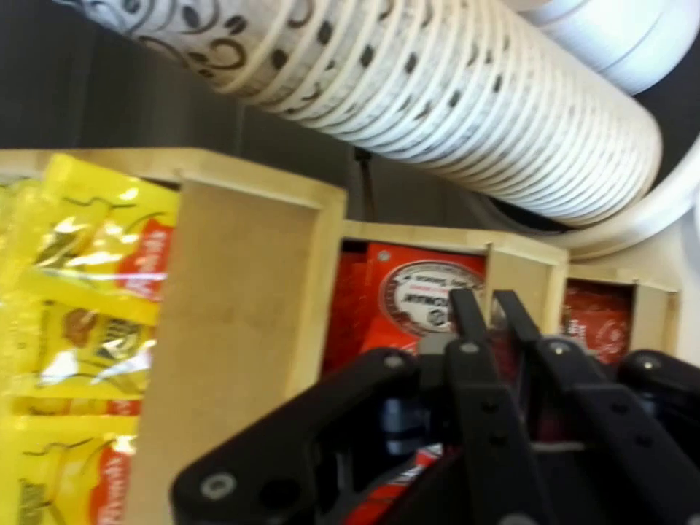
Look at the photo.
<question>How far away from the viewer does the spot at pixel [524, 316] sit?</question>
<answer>14.4 cm</answer>
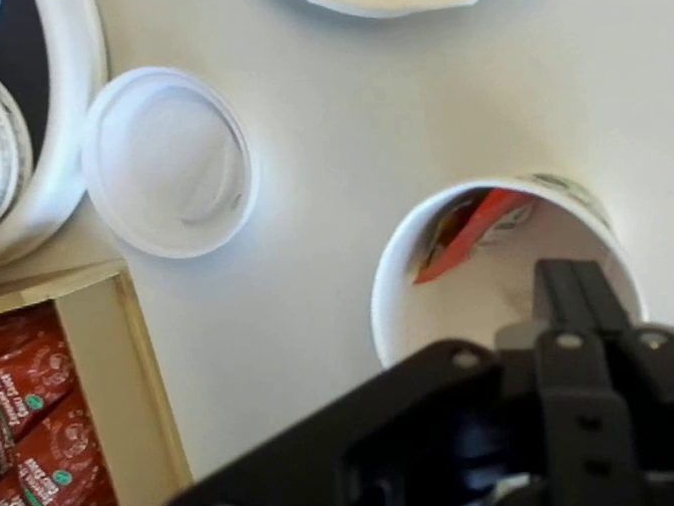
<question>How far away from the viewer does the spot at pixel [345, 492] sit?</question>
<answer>9.5 cm</answer>
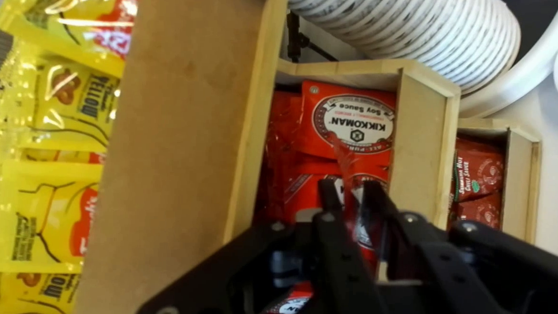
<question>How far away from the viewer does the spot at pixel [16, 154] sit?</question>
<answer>12.0 cm</answer>
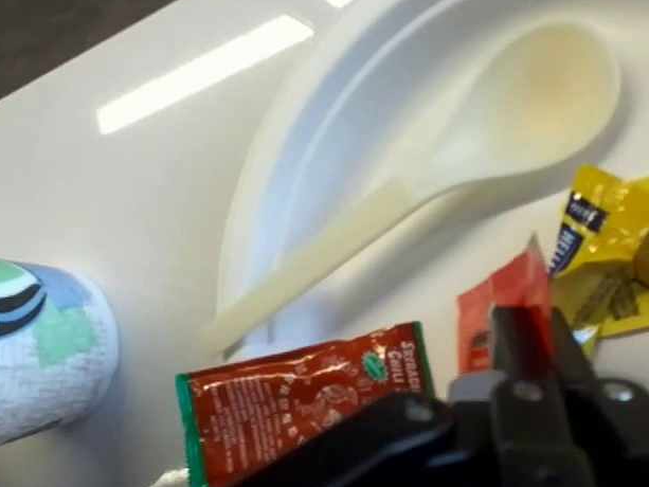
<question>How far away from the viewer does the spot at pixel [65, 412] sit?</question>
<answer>28.0 cm</answer>
